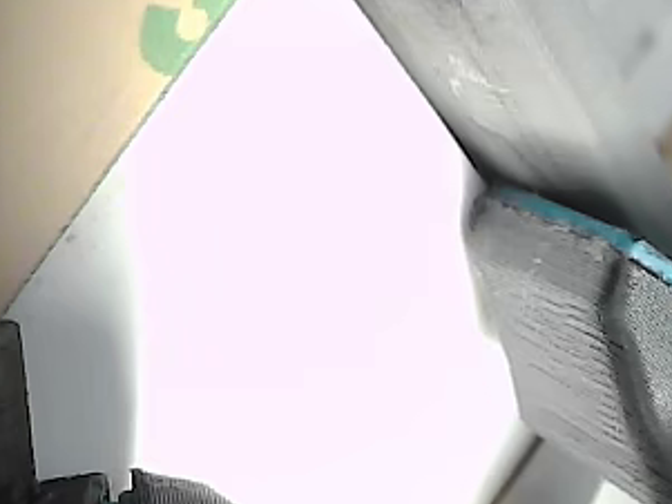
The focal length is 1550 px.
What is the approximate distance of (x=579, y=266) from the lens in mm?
130

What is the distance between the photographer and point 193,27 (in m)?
0.106

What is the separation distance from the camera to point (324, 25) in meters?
0.119

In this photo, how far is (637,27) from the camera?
1.638 metres

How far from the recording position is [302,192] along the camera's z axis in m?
0.128

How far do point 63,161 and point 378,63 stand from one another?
35 millimetres

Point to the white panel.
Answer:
(277, 255)

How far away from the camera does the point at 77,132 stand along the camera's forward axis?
4.01 inches

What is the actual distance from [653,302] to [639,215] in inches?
0.70

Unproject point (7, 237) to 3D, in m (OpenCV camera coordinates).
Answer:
(-0.022, -0.001, 0.102)

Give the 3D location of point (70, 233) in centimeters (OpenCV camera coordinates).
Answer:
(-1.9, -0.1, 10.7)

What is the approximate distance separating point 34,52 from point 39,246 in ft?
0.050

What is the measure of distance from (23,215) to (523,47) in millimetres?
40

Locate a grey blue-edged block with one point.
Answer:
(635, 369)

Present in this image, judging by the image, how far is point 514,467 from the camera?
0.189 meters

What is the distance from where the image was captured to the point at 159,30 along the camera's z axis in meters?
0.103
